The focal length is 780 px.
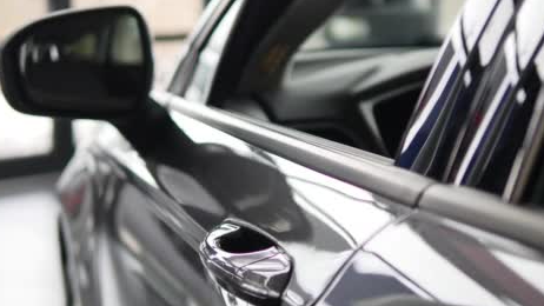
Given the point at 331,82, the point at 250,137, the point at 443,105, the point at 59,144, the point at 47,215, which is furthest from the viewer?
the point at 59,144

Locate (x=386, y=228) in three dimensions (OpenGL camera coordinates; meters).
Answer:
(0.11, -0.07, -0.71)

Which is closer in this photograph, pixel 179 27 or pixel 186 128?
pixel 186 128

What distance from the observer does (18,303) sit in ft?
11.1

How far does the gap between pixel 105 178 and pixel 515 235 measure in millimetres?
978

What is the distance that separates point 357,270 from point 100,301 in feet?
2.53

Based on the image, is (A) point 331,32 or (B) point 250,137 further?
(A) point 331,32

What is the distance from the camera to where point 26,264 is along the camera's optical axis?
153 inches

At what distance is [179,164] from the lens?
3.80 ft

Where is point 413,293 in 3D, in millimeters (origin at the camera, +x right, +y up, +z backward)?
(114, -113, -627)

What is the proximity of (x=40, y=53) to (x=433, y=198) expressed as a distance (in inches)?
32.1

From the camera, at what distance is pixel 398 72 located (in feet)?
5.57

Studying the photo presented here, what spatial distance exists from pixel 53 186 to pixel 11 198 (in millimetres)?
370

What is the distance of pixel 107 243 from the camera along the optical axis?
4.38ft

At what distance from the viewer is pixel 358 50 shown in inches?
81.0

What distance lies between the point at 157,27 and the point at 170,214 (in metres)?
5.46

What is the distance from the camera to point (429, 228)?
0.68 meters

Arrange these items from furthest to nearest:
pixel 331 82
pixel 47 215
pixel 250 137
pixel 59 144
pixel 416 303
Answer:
pixel 59 144
pixel 47 215
pixel 331 82
pixel 250 137
pixel 416 303

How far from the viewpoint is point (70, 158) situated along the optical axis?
6020 millimetres

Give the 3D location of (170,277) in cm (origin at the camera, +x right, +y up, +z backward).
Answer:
(-14, -17, -104)

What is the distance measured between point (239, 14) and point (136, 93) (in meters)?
0.22

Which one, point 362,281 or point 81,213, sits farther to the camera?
point 81,213

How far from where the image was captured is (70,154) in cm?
600
